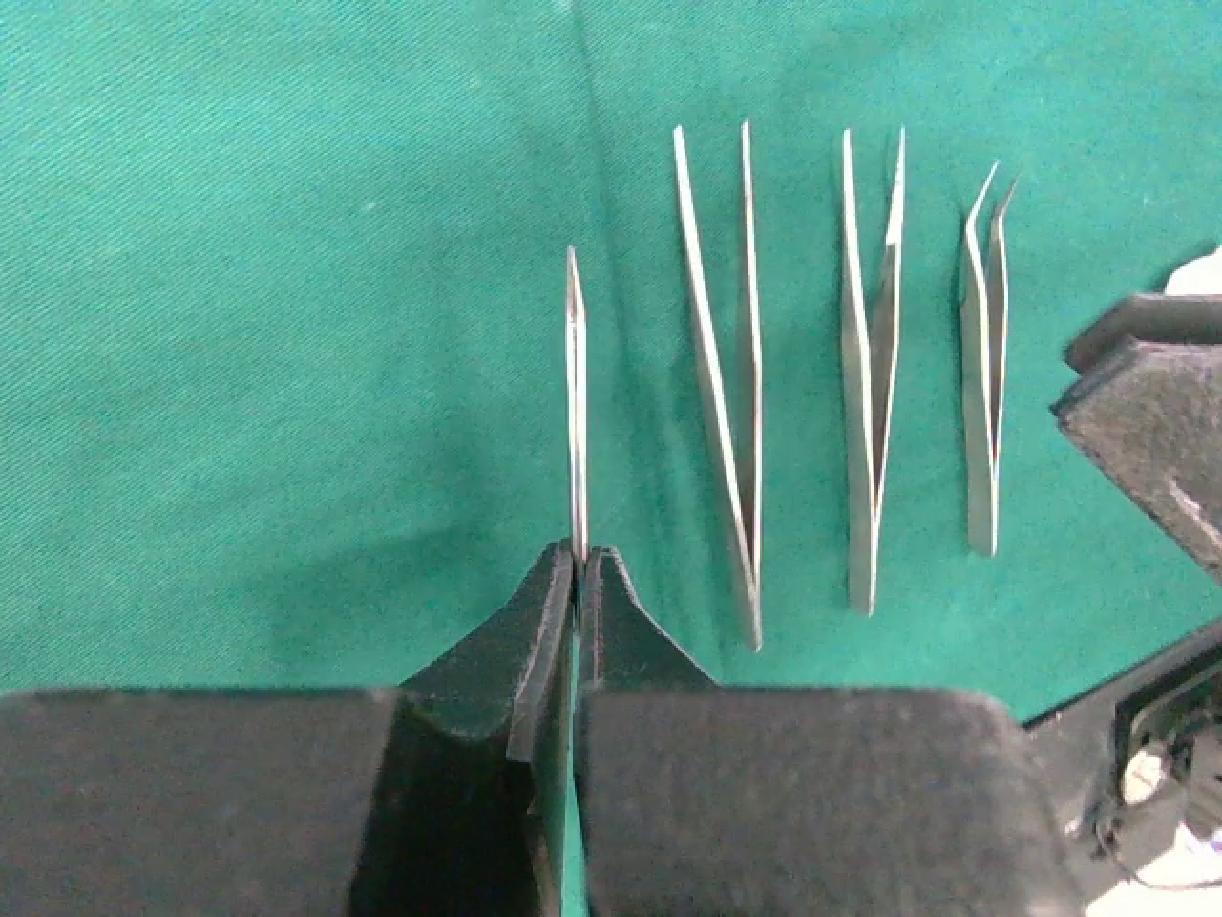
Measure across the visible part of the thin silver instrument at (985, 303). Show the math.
True size ≈ 11.6 cm
Opposite edges: (972, 548), (993, 165)
Apparent size = sqrt((993 - 972)^2 + (548 - 165)^2) = 384 px
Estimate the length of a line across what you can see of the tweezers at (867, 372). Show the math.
True size ≈ 1.5 cm
Opposite edges: (842, 372), (894, 372)
Apparent size = 894 - 842 = 52 px
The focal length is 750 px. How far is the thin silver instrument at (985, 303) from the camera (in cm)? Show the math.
Distance = focal length * true size / apparent size = 750 * 11.6 / 384 = 22.7 cm
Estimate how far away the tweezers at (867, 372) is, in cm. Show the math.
Distance = focal length * true size / apparent size = 750 * 1.5 / 52 = 21.6 cm
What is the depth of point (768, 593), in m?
0.211
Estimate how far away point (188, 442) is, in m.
0.140
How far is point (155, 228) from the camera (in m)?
0.128
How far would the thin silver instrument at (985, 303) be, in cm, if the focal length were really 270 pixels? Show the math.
Distance = focal length * true size / apparent size = 270 * 11.6 / 384 = 8.2 cm
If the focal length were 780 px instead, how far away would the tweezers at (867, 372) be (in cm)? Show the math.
Distance = focal length * true size / apparent size = 780 * 1.5 / 52 = 22.5 cm
